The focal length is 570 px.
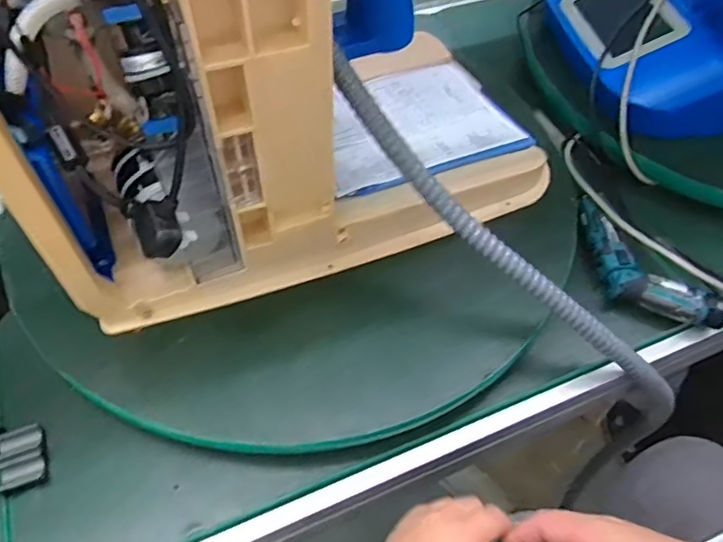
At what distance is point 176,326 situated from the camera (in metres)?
0.616

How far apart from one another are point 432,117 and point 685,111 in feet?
1.747

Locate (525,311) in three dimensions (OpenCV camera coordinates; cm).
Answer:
(19.0, 4.7, 65.6)

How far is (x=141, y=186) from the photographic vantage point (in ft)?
1.814

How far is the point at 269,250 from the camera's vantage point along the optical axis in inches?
24.25

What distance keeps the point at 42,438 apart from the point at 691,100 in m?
1.074

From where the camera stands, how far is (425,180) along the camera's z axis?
21.86 inches

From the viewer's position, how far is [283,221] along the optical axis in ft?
1.938

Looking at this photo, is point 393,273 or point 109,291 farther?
point 393,273

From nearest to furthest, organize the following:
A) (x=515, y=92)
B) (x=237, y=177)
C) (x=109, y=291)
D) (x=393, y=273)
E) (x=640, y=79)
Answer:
(x=237, y=177) → (x=109, y=291) → (x=393, y=273) → (x=515, y=92) → (x=640, y=79)

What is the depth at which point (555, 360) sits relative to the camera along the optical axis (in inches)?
26.98

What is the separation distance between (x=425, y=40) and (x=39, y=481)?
2.492 feet

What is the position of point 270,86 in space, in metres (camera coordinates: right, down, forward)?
(-0.073, -0.148, 0.456)

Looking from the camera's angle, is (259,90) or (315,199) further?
(315,199)

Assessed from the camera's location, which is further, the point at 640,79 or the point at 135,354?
the point at 640,79

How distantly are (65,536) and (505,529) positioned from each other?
0.411m

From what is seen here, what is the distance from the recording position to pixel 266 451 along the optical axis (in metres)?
0.570

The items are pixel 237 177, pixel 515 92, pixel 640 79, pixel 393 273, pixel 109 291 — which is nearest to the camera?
pixel 237 177

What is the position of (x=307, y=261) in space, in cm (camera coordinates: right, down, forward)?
(-6.1, -1.1, 64.9)

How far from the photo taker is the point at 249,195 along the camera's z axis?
55.3cm

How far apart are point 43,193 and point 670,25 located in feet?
2.786

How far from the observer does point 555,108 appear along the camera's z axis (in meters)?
0.882

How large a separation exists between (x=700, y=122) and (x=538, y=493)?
2.348 ft
